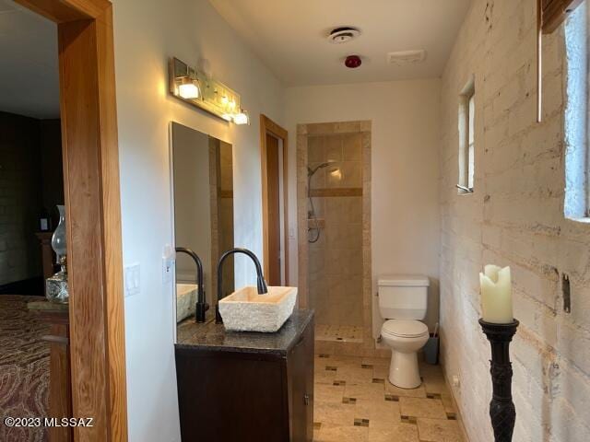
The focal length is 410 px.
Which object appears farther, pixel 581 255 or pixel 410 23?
pixel 410 23

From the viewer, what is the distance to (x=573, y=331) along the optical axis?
1032mm

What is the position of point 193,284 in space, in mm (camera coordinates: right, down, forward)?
(-517, 325, 2062)

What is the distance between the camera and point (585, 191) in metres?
1.06

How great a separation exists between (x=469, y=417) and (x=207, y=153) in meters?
2.09

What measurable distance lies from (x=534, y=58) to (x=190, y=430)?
2029 millimetres

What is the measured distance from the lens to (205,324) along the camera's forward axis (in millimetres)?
2104

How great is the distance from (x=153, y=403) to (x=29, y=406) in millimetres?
743

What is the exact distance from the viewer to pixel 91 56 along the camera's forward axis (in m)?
1.35

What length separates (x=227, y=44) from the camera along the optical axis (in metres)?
2.52

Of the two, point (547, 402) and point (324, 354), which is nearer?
point (547, 402)

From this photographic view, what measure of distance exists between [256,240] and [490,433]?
6.04 ft

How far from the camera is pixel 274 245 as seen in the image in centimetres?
371

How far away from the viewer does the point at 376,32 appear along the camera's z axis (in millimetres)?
2674

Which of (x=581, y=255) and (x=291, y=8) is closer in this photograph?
(x=581, y=255)

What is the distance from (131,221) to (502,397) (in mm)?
1344

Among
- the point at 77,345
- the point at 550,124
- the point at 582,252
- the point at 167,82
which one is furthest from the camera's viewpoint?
the point at 167,82

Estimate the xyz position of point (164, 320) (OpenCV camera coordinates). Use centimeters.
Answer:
(-56, 43, 176)

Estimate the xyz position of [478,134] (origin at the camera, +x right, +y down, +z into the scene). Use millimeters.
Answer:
(971, -455, 2145)

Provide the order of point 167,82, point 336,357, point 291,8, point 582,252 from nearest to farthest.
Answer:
point 582,252
point 167,82
point 291,8
point 336,357

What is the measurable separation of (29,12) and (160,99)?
3.37ft

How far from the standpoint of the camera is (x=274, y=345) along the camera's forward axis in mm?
1802

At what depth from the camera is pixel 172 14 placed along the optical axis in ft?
6.06
